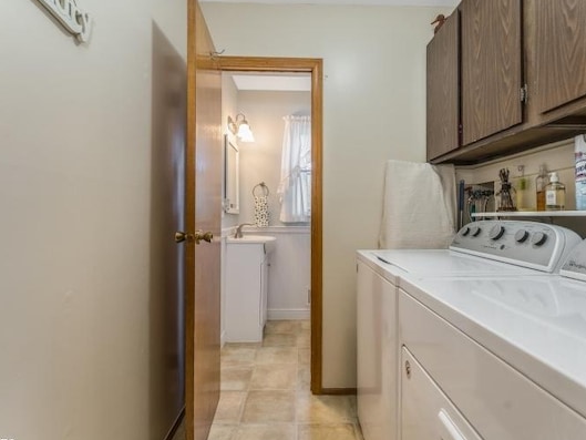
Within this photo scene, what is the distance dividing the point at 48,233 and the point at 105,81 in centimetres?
55

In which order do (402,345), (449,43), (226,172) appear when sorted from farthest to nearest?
(226,172) > (449,43) > (402,345)

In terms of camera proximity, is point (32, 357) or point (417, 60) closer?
point (32, 357)

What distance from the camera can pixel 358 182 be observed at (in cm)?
209

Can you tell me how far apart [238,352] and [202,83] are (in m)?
2.09

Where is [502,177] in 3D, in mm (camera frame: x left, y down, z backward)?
(-1074, -216, -1641)

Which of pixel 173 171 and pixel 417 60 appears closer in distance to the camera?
pixel 173 171

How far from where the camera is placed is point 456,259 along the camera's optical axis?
1393 millimetres

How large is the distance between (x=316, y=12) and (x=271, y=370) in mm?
2444

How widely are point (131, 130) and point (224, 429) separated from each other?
154 centimetres

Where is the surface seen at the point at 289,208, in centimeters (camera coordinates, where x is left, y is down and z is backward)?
(3, -12, -366)

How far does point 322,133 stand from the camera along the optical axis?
208 cm

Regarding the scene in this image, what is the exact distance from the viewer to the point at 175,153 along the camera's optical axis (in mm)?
1769

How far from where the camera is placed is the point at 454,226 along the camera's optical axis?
2.02 metres

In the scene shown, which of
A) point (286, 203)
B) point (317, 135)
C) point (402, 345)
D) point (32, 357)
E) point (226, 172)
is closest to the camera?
point (32, 357)

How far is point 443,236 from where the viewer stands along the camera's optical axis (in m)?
1.97

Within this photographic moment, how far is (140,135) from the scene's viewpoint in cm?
136

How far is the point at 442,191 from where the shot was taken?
201 cm

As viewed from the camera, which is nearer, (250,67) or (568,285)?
(568,285)

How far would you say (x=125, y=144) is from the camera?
4.07 feet

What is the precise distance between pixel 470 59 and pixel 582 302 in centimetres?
127

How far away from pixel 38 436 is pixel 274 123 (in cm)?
340

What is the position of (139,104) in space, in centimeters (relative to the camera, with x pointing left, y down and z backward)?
(61, -46, -134)
